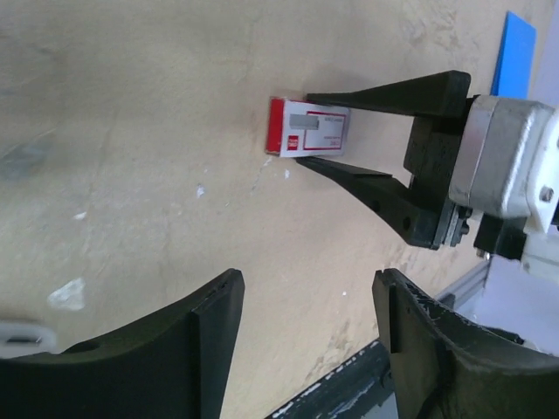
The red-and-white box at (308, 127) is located 14.0 centimeters from the end effector's fingertips.
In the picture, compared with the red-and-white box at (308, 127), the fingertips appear lower.
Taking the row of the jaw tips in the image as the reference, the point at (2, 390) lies below it.
